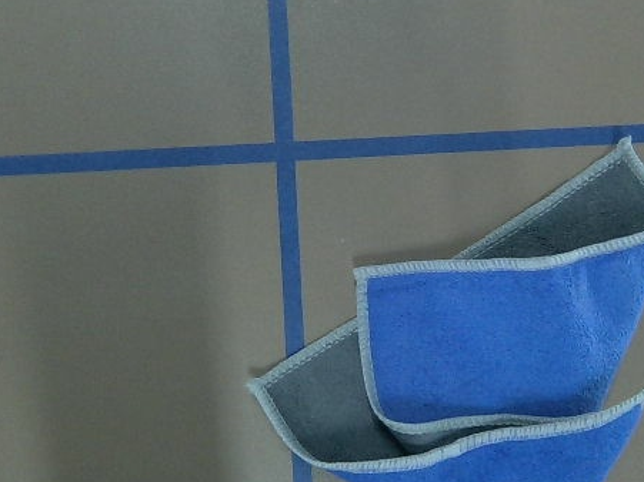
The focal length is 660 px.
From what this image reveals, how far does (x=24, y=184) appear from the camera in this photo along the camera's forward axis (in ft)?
1.155

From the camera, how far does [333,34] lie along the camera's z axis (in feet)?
1.152

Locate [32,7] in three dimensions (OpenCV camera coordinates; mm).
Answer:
(-149, -120, 354)

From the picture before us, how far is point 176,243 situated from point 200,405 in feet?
0.283

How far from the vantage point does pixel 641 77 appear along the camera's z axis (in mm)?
348

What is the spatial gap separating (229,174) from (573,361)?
200 mm

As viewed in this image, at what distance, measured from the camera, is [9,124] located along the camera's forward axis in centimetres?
35.3

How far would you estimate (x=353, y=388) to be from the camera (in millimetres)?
343

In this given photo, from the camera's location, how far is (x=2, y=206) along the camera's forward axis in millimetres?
352

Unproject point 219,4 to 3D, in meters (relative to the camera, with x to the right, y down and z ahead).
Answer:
(-0.053, -0.123, 0.352)

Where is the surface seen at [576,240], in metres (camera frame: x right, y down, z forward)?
(0.135, 0.000, 0.345)

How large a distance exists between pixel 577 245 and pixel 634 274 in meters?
0.036

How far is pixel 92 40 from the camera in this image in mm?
353

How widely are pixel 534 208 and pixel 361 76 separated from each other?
0.115m

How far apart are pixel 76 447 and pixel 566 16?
1.129ft

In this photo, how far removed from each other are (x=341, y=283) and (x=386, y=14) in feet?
0.470

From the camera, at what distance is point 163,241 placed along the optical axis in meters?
0.350

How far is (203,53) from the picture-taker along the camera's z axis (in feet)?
1.155
